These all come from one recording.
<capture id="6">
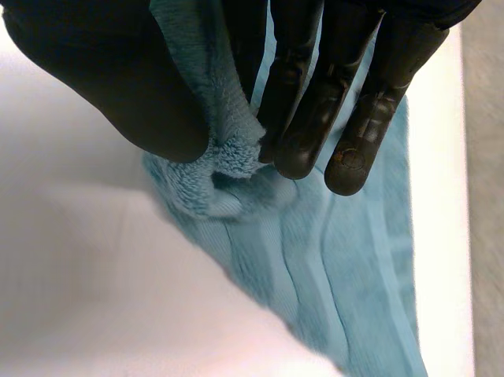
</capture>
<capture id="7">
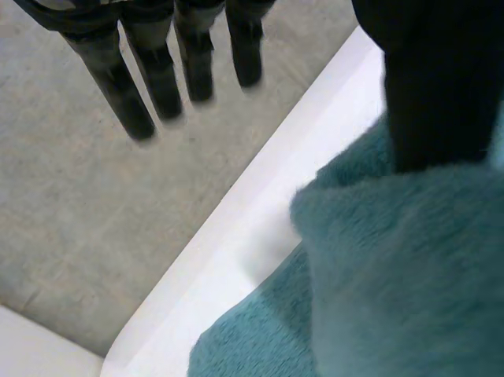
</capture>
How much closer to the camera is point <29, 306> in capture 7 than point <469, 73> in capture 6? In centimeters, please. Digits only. 10.9
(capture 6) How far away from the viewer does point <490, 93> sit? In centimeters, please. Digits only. 52.7
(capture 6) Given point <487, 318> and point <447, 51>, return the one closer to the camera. point <487, 318>
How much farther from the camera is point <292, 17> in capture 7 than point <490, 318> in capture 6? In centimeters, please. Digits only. 7.6
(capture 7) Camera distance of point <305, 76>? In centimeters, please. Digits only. 54.6
